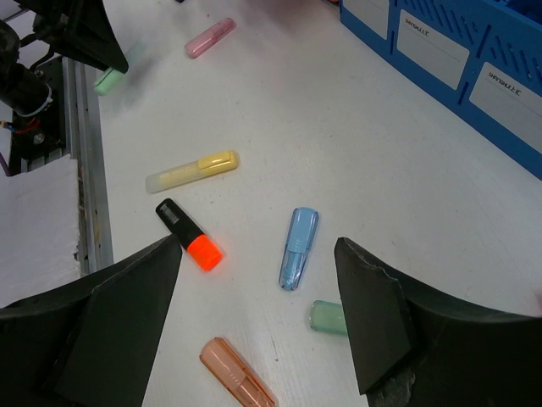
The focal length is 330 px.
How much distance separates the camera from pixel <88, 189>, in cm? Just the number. 45.7
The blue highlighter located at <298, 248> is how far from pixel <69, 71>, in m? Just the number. 0.522
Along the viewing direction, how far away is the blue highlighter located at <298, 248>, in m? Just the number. 0.329
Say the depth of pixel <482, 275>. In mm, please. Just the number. 291
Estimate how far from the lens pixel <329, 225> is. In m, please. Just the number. 0.344
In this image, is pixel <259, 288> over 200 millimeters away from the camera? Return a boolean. True
